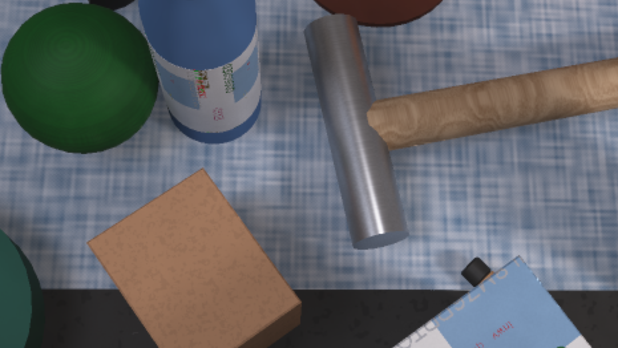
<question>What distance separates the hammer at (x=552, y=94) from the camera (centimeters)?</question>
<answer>46.1</answer>
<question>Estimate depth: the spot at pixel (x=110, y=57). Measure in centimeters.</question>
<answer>42.2</answer>
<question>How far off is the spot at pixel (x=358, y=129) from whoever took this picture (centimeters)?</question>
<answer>45.2</answer>
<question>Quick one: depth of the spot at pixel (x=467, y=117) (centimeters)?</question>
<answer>45.8</answer>
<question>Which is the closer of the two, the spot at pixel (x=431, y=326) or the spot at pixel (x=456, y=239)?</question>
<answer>spot at pixel (x=431, y=326)</answer>
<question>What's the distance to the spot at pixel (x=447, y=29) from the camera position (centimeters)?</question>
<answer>49.9</answer>
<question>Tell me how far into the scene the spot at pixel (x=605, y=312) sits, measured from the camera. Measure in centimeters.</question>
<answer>45.4</answer>
